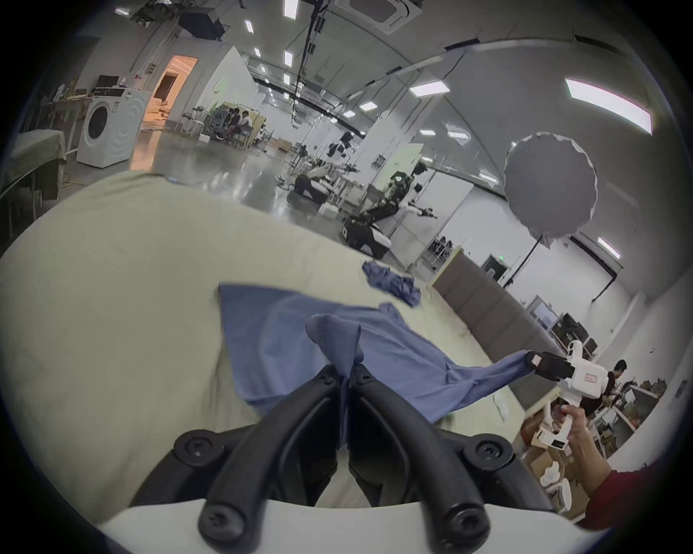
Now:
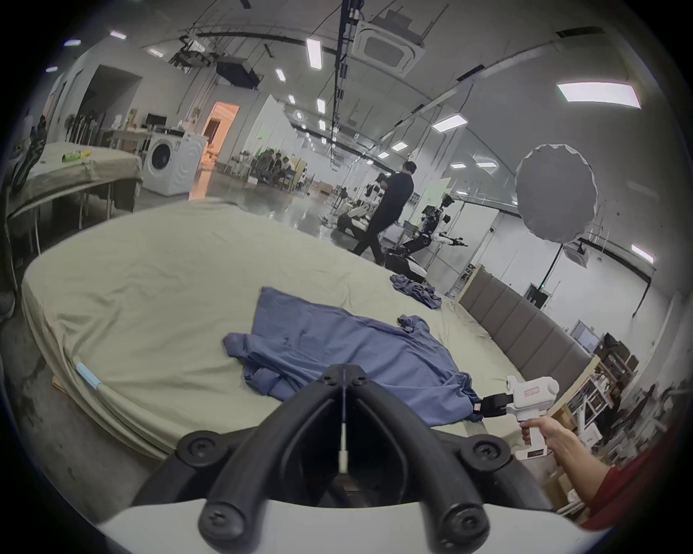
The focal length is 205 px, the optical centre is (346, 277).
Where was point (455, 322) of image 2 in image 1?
[434, 317]
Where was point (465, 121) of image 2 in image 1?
[447, 90]
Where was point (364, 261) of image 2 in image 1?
[333, 245]
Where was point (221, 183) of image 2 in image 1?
[170, 143]
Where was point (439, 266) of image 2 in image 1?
[403, 235]
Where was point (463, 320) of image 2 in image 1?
[442, 314]
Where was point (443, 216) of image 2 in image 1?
[414, 184]
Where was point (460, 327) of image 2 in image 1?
[442, 326]
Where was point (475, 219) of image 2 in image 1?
[447, 191]
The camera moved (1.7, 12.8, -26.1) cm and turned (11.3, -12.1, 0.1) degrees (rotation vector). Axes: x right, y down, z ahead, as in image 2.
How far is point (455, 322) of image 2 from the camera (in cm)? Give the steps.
Same point in image 1: (434, 317)
Lens distortion: too large to triangulate
Depth ~ 102.1 cm
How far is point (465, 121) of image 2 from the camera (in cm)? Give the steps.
Same point in image 1: (447, 90)
Lens distortion: too large to triangulate
Depth ~ 286.8 cm
